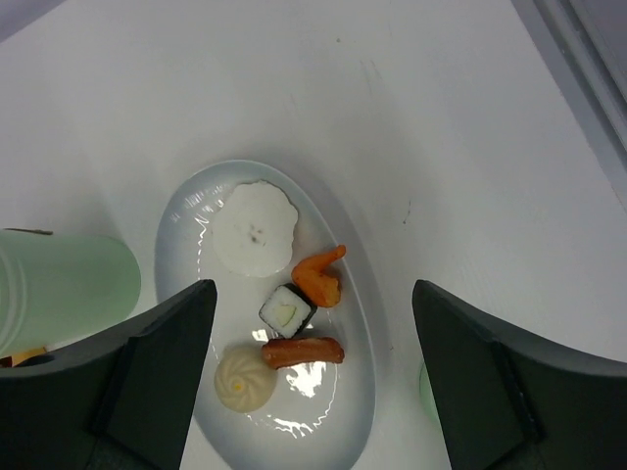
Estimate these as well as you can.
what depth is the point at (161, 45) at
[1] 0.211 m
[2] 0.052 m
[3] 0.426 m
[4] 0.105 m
[3]
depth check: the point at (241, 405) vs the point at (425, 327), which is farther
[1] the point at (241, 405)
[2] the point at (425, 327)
[1]
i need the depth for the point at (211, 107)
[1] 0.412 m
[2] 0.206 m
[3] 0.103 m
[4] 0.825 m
[1]
